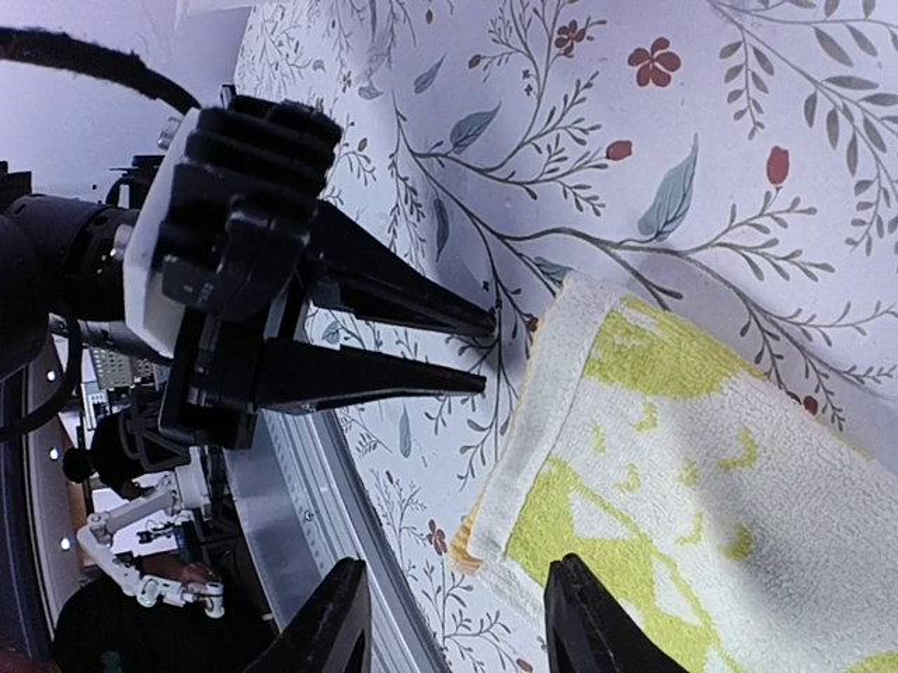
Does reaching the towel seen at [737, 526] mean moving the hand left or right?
right

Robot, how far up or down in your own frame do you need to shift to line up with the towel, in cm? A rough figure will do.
1 cm up

